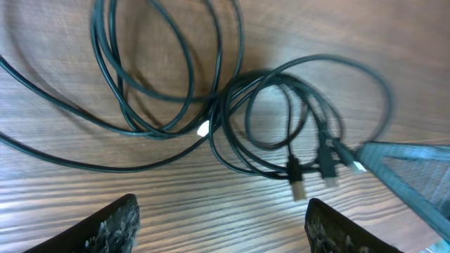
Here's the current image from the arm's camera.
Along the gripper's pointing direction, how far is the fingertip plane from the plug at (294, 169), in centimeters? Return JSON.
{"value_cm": 6.1}

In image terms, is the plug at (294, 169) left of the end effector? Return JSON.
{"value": false}

